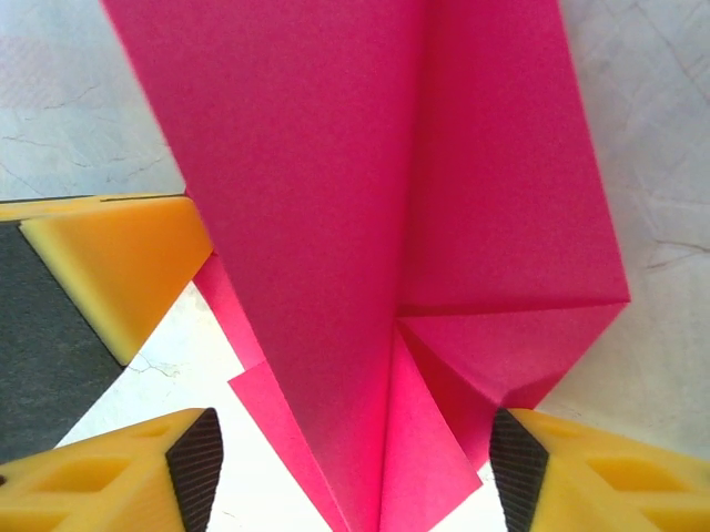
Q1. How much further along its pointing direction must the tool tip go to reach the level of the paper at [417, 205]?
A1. About 0.017 m

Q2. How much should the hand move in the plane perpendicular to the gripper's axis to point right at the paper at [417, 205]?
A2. Right 0.012 m / up 0.045 m

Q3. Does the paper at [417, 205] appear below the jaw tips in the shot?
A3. No

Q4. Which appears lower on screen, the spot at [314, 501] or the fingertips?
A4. The spot at [314, 501]

